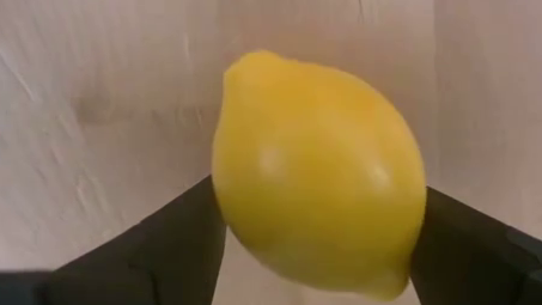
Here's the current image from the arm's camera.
Q: the depth at the lemon at (317, 172)? Reply in plain English.
A: Judging by eye, the lemon at (317, 172) is 77 mm from the camera.
Q: In the image, to point at the lemon at (317, 172), up or down for the end effector? Reply in plain English.
A: For the fingers to point right at the lemon at (317, 172), the wrist-cam view says move up.
